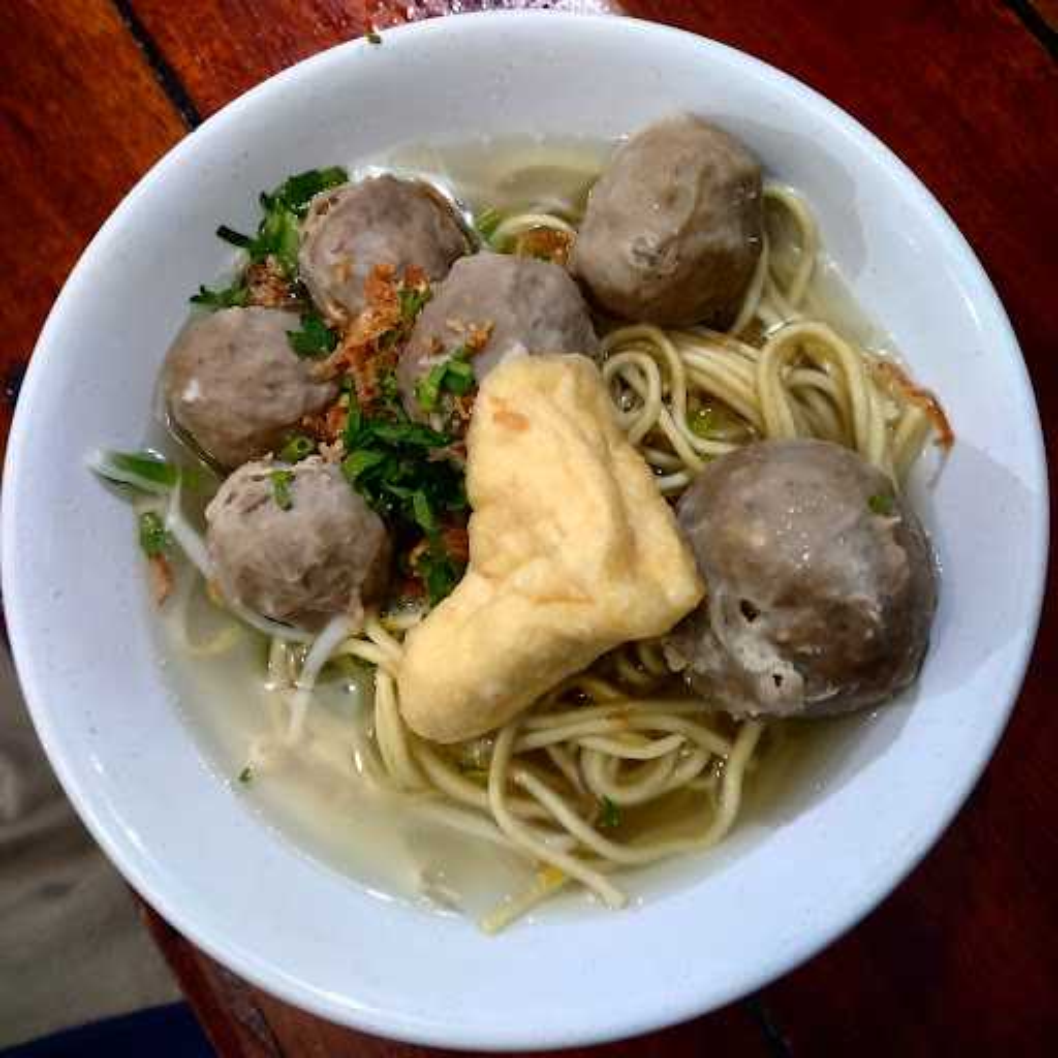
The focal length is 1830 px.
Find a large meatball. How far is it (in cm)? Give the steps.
Position in the image: (802, 583)
Opposite edges: (790, 441), (815, 713)
Span in the image = √((815 − 790)² + (713 − 441)²) = 273 px
Real span ≈ 4.7 cm
Depth = focal length × real span ÷ span in the image = 1830 × 4.7 ÷ 273 = 31.5 cm
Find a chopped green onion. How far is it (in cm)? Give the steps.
Position in the image: (137, 470)
Opposite edges: (89, 461), (178, 480)
Span in the image = √((178 − 89)² + (480 − 461)²) = 91 px
Real span ≈ 1.7 cm
Depth = focal length × real span ÷ span in the image = 1830 × 1.7 ÷ 91 = 34.2 cm
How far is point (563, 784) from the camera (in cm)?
36.3
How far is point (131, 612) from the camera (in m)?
0.353
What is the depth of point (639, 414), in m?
0.361
